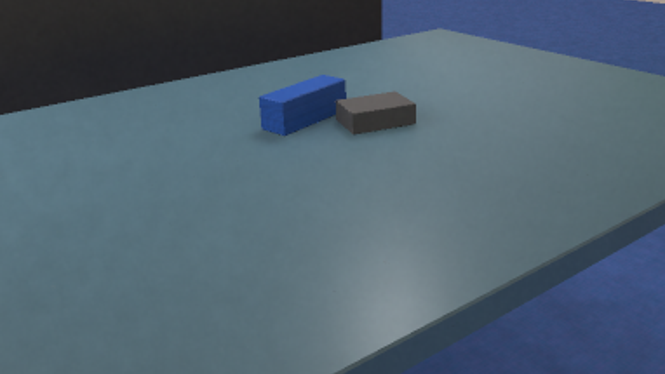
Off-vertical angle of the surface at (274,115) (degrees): 0
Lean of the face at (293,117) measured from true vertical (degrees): 0
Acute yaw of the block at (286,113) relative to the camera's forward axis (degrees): 42
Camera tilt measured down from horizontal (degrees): 26
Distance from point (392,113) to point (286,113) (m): 0.13
